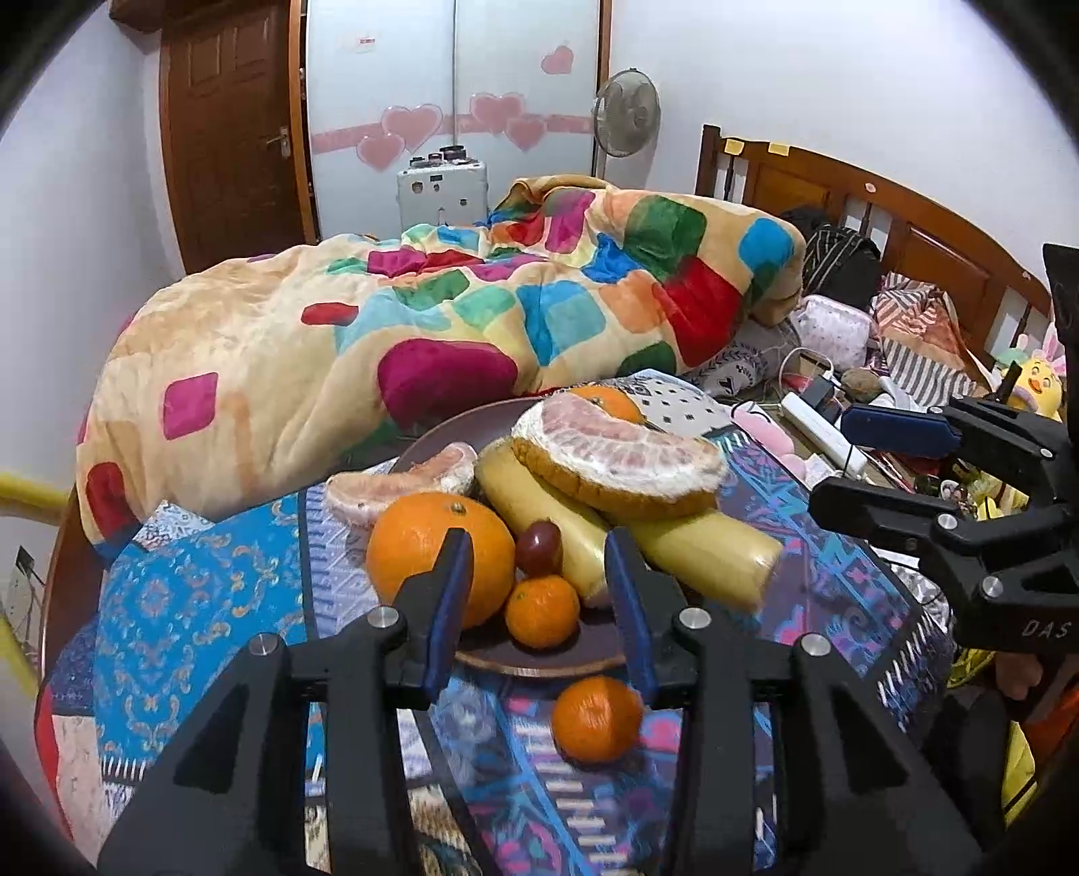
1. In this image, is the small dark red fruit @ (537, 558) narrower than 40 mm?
yes
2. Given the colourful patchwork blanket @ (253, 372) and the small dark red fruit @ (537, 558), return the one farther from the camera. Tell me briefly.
the colourful patchwork blanket
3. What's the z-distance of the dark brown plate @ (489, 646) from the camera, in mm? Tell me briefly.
About 163 mm from the camera.
